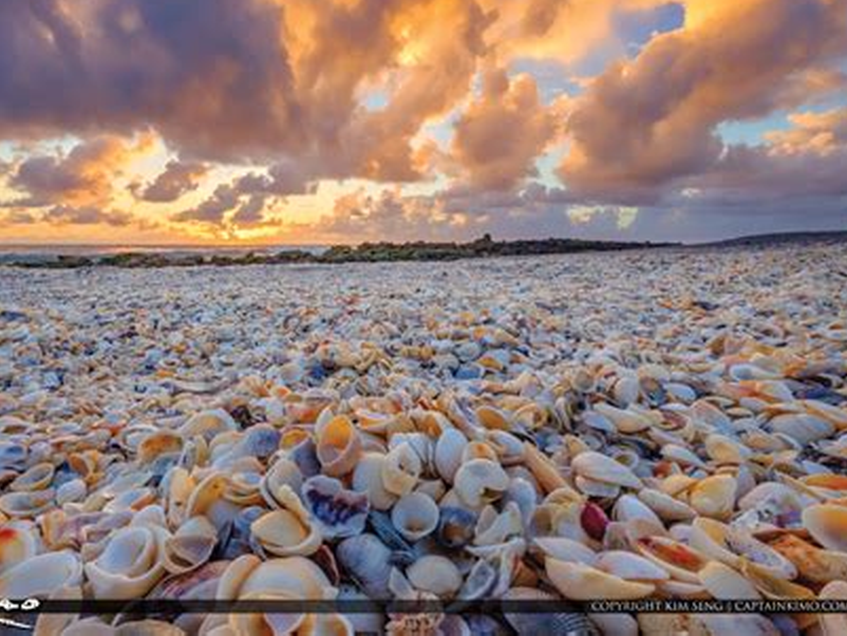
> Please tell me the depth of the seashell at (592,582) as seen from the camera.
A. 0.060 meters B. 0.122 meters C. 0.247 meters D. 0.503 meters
C.
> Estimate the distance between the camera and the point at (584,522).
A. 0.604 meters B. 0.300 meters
B.
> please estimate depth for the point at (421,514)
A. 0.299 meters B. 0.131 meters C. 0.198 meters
A.
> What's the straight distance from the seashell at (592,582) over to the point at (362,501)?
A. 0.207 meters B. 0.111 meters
B.
